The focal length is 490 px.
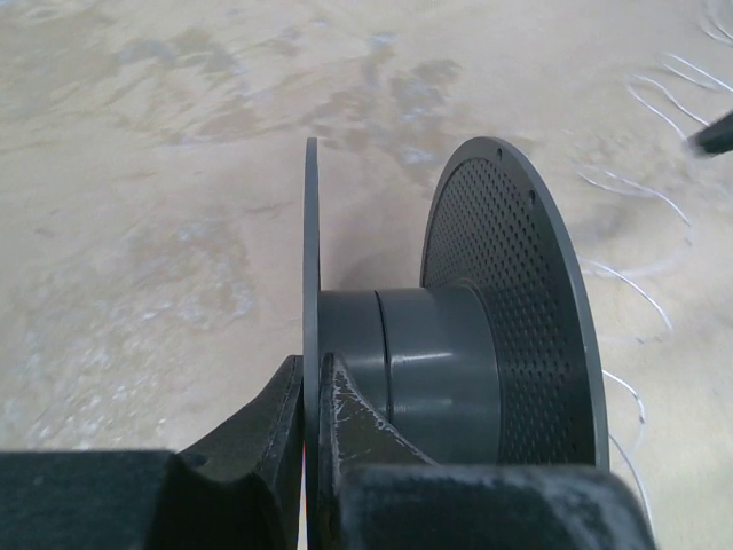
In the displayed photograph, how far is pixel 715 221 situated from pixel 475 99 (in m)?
0.20

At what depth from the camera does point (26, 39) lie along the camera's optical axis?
13.55 inches

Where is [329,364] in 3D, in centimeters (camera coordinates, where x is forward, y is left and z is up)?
(12.8, 1.0, -2.3)

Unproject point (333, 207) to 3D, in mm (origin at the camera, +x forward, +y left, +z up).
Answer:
(337, 23, 46)

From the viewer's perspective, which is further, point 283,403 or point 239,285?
point 239,285

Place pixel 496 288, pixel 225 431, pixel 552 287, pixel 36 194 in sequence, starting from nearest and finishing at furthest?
pixel 225 431 → pixel 552 287 → pixel 496 288 → pixel 36 194

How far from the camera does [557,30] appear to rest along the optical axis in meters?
0.41

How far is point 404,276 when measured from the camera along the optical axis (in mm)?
330

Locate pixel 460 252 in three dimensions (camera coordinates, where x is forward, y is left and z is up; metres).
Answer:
(0.196, -0.037, 0.009)

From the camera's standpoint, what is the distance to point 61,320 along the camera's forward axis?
0.29m

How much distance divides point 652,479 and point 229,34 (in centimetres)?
42.2

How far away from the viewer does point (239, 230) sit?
1.064ft

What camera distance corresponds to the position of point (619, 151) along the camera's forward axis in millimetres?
380

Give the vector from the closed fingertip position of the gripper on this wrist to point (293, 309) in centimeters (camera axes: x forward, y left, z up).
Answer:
(16.7, 3.2, 0.4)

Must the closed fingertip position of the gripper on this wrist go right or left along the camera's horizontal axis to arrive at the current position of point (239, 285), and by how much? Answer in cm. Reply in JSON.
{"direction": "left", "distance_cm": 6.7}

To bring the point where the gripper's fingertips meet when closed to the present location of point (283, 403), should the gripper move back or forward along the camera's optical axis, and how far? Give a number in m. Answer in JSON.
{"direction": "back", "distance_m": 0.048}

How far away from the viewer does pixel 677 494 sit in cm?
31.3

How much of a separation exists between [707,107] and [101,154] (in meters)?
0.46

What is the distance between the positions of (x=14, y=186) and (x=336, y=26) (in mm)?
257

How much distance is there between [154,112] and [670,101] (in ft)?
1.30

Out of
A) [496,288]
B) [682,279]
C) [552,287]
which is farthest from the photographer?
[682,279]

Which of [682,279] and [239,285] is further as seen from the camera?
[682,279]

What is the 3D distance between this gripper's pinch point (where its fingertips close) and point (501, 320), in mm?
62

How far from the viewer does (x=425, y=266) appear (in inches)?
9.27

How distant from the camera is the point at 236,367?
0.982ft

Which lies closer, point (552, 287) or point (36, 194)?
point (552, 287)

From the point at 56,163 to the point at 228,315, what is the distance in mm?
159
